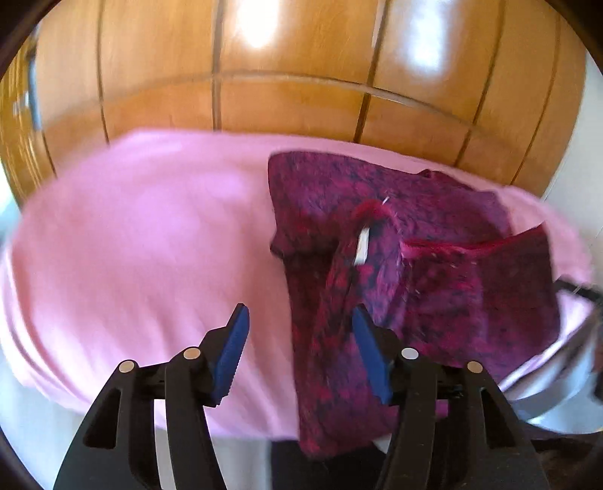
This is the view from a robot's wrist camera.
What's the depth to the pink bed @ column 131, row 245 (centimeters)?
That's 20.4 cm.
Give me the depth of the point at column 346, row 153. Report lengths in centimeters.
The depth is 43.6 cm.
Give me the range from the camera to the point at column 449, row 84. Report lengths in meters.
The depth is 0.396 m.
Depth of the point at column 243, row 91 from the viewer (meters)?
About 0.417 m.
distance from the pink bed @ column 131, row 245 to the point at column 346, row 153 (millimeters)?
They're about 407 mm apart.
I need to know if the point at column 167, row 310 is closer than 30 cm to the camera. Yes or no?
Yes.
